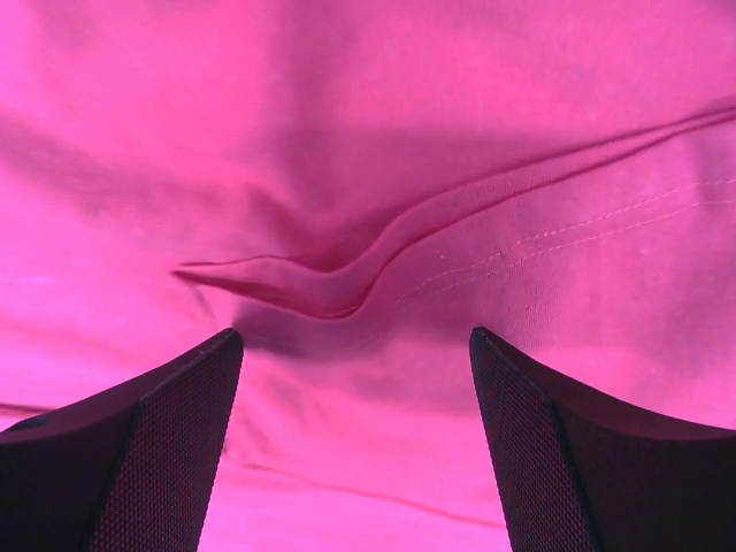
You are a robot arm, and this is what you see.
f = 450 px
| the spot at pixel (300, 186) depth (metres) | 0.13 |
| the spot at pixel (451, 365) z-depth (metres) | 0.16 |
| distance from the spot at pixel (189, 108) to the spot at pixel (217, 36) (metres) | 0.02 |
